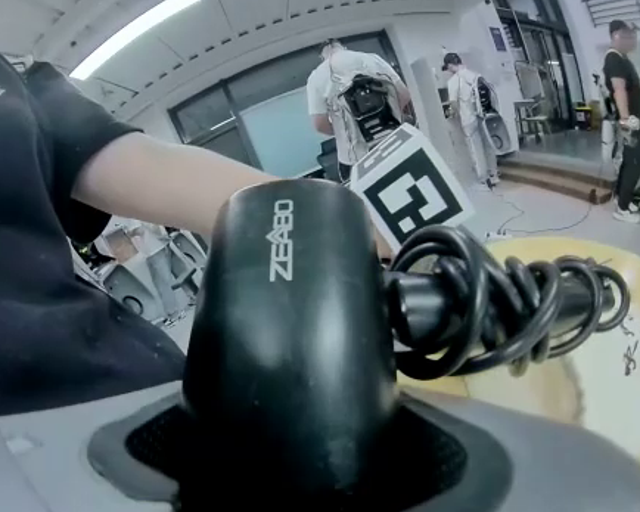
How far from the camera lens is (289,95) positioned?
3.03m

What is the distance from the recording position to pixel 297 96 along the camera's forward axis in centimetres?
305.0

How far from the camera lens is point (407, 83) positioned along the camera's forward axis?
10.133ft

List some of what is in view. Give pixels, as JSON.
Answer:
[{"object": "hair dryer", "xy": [289, 334]}]

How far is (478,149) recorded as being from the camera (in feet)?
9.80

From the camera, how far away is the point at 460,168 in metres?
3.14

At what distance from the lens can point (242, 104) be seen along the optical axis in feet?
9.77

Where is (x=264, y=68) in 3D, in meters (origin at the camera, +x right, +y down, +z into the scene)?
(-0.739, -2.881, 2.831)

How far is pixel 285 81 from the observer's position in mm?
2967

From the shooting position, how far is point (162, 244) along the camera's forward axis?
2.12 m
